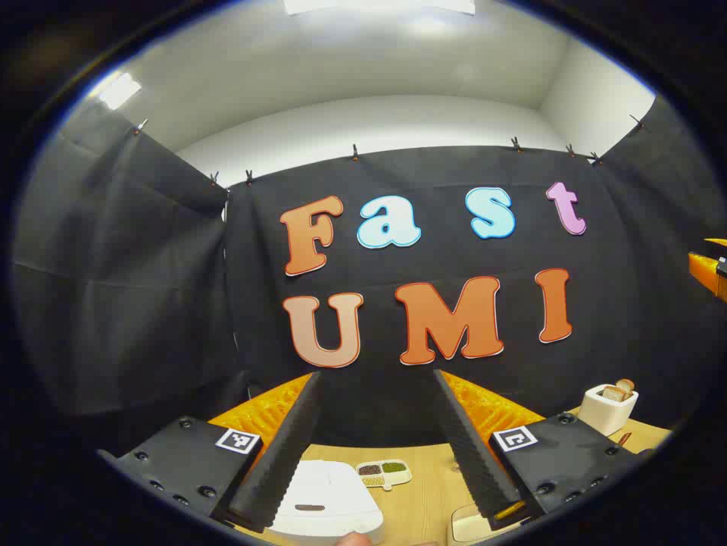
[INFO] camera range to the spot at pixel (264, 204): 1.051 m
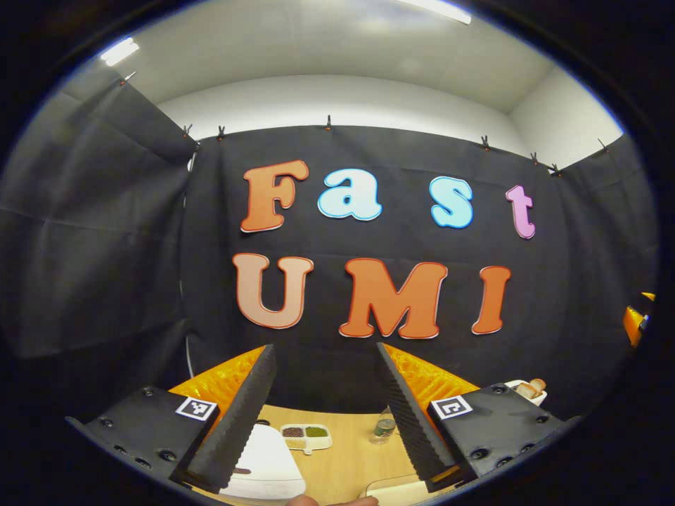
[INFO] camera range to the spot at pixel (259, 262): 0.795 m
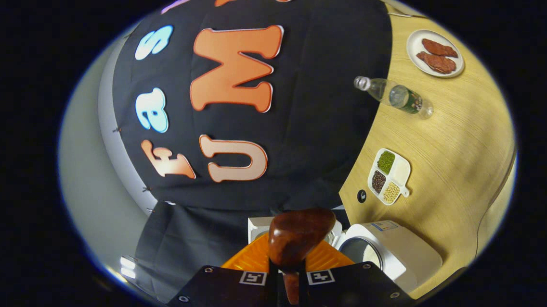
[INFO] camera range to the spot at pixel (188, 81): 0.444 m
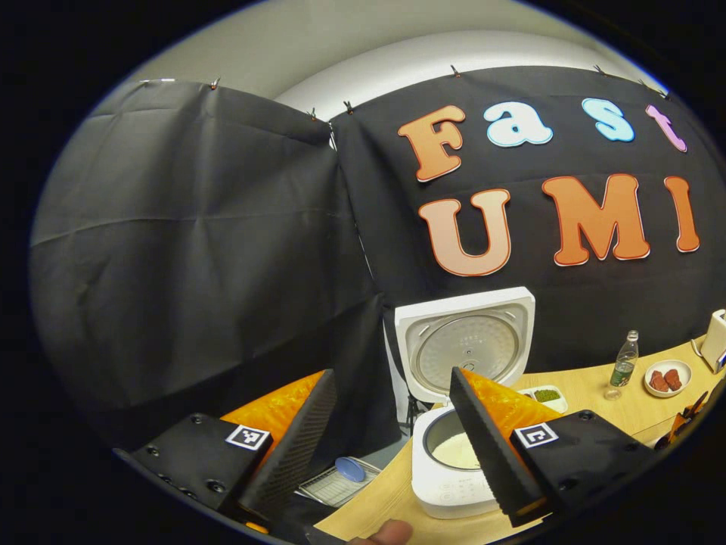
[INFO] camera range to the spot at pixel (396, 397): 1.174 m
